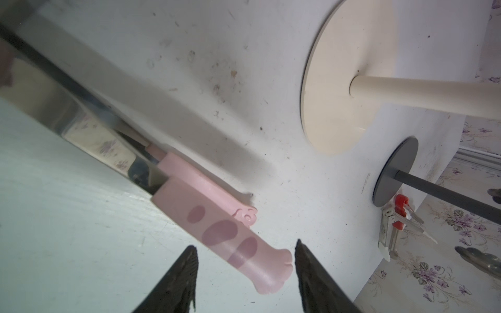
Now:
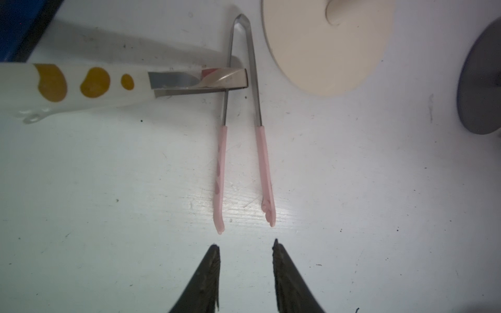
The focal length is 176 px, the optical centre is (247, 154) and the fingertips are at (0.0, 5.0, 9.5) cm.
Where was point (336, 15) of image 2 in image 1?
[354, 90]
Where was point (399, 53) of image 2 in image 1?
[368, 138]
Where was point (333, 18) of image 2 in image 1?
[352, 91]
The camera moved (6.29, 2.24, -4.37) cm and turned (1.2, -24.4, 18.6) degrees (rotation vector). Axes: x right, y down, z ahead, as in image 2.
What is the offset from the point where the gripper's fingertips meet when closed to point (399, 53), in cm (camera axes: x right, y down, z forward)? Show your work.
Match in image 1: (368, 138)
Lens distortion: small
Corrected for the turn = (368, 138) rotated by (-1.2, 24.4, -18.6) degrees = (513, 58)
Disparity in x = 513 - 399 = 114 px
Pixels from centre = 513 - 247 = 266 px
Depth = (focal length * move right - pixels from centre * move ahead) / disparity = (176 * 6.29 - 266 * (-4.37)) / 114 = (1107.04 - (-1162.42)) / 114 = 2269.46 / 114 = 19.9 cm
Right of the camera: about 17.3 cm
Down from the camera: about -10.8 cm
From the fingertips = (right, down, depth) - fingertips = (17.3, -10.8, 19.9) - (0.0, 5.0, 9.5) = (17.3, -15.8, 10.4) cm
Is that point where the fingertips would close? no
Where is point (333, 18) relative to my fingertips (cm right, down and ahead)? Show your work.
Match in image 1: (352, 91)
Lens distortion: small
Corrected for the turn = (352, 91) rotated by (-1.2, 24.4, -18.6) degrees = (451, 10)
Disparity in x = 451 - 333 = 118 px
Pixels from centre = 451 - 247 = 204 px
Depth = (focal length * move right - pixels from centre * move ahead) / disparity = (176 * 6.29 - 204 * (-4.37)) / 118 = (1107.04 - (-891.48)) / 118 = 1998.52 / 118 = 16.9 cm
Right of the camera: about 8.2 cm
Down from the camera: about -12.3 cm
From the fingertips = (right, down, depth) - fingertips = (8.2, -12.3, 16.9) - (0.0, 5.0, 9.5) = (8.2, -17.3, 7.4) cm
Is that point where the fingertips would close? no
